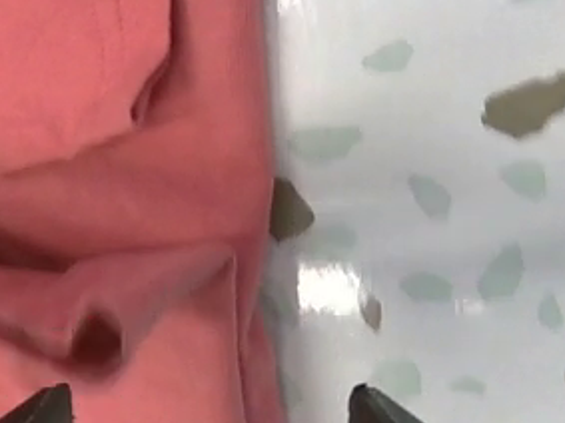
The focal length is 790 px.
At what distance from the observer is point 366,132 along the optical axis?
181 millimetres

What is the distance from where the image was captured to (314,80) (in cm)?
18.2

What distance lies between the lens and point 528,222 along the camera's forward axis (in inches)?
6.89

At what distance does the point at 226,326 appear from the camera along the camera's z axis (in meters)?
0.189

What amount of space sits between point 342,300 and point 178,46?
71 millimetres

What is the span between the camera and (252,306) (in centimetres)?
19.4

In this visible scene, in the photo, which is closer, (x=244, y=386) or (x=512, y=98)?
(x=512, y=98)

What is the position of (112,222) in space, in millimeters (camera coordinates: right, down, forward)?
(-43, 3, 198)

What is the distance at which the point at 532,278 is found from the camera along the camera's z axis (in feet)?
0.583

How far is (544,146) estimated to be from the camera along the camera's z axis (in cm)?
17.0

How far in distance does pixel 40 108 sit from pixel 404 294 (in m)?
0.103

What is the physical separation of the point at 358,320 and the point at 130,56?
3.28 inches

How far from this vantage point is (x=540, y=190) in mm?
172

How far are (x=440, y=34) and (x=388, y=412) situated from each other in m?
0.083

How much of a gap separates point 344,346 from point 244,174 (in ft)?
0.163

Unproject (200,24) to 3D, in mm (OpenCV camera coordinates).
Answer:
(-19, -42, 182)

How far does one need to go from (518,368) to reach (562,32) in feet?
0.242

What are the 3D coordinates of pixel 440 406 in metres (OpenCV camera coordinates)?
(0.039, 0.048, 0.193)

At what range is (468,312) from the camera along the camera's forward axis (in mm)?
184

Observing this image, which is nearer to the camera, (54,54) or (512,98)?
(512,98)
